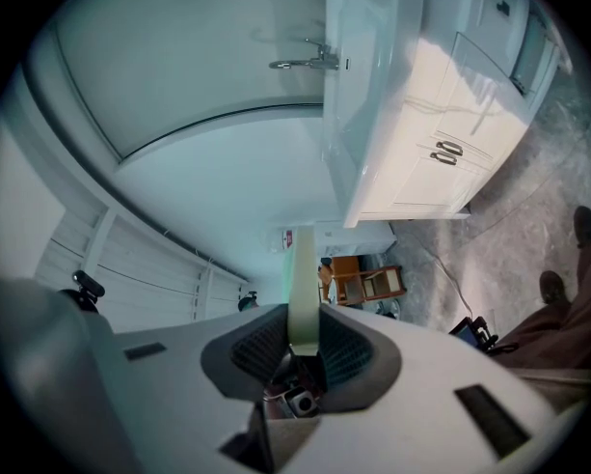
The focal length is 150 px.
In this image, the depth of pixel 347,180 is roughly 51.9 centimetres.
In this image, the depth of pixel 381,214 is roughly 54.0 centimetres.
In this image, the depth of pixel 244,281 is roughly 416.4 centimetres.
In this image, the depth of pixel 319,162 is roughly 86.2 centimetres.
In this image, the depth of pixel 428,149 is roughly 26.8 centimetres.
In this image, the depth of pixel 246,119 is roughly 65.1 centimetres.
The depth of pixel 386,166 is 33.9 centimetres.
